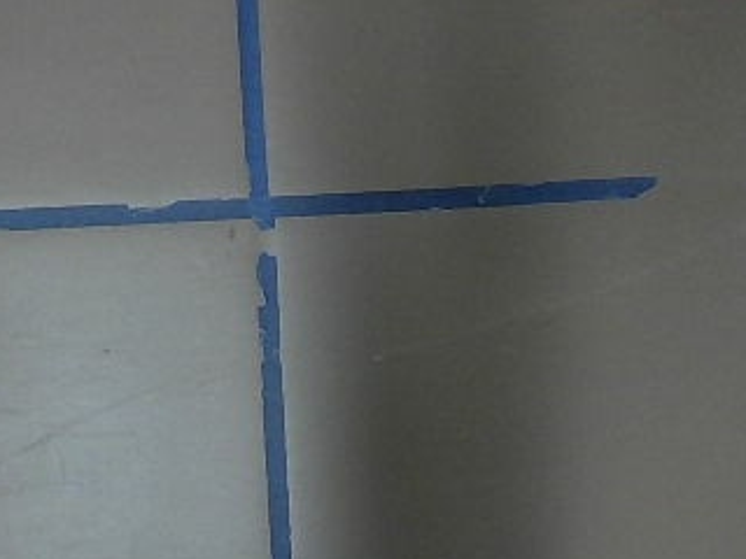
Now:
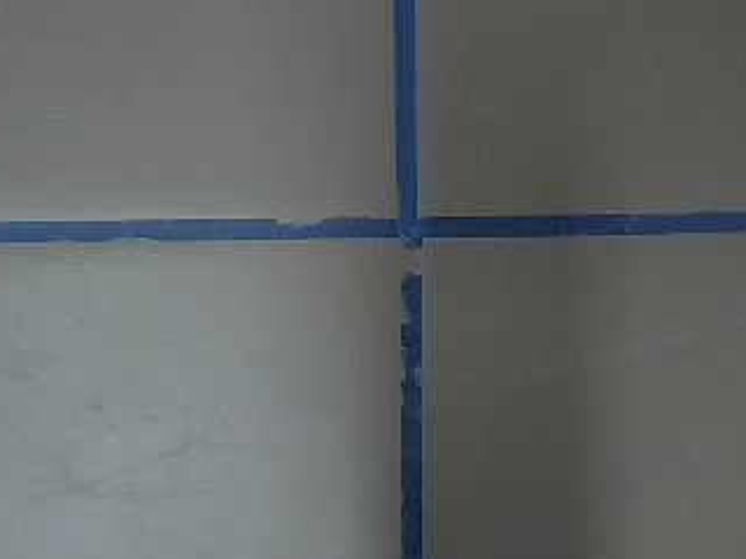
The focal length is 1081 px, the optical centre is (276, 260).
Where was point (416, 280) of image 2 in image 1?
[270, 261]
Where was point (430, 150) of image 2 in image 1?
[279, 129]
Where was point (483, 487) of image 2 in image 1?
[349, 468]
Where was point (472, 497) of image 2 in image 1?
[338, 477]
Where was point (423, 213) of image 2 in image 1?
[274, 192]
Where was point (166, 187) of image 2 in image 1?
[14, 176]
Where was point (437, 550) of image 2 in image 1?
[305, 533]
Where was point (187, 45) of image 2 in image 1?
[28, 31]
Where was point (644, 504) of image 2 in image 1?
[512, 478]
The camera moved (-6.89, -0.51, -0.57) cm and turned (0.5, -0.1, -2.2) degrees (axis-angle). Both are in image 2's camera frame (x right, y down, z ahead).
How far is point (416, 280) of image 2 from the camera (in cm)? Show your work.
Same point in image 1: (270, 261)
Lens distortion: small
Without the rotation = (270, 261) rotated by (-0.5, 0.1, 2.2) degrees = (272, 270)
Disparity in x = 272 - 416 = -144 px
Pixels from centre = 272 - 276 = -4 px
Depth = (focal length * move right - pixels from centre * move ahead) / disparity = (1081 * (-6.89) - (-4) * (-0.57)) / (-144) = (-7448.09 - 2.28) / (-144) = -7450.37 / (-144) = 51.7 cm
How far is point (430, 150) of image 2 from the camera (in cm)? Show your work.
Same point in image 1: (279, 129)
Lens distortion: small
Without the rotation = (279, 129) rotated by (-0.5, 0.1, 2.2) degrees = (286, 139)
Disparity in x = 286 - 430 = -144 px
Pixels from centre = 286 - 276 = 10 px
Depth = (focal length * move right - pixels from centre * move ahead) / disparity = (1081 * (-6.89) - 10 * (-0.57)) / (-144) = (-7448.09 - (-5.7)) / (-144) = -7442.39 / (-144) = 51.7 cm
